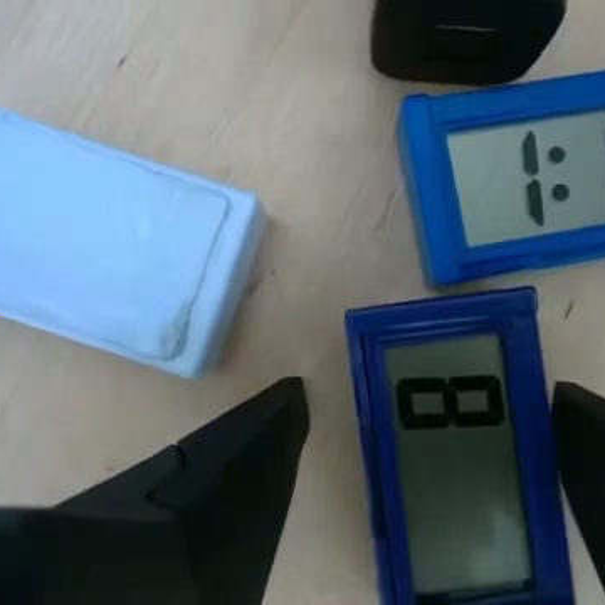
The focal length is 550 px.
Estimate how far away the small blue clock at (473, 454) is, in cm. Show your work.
Physical span ≈ 3.3 cm
Opposite edges: (365, 469), (555, 444)
Span in the image = sqrt((555 - 365)^2 + (469 - 444)^2) = 192 px
Depth = focal length * physical span / span in the image = 550 * 3.3 / 192 = 9.5 cm
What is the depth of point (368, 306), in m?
0.09
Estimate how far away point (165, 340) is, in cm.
8.3
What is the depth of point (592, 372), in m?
0.10
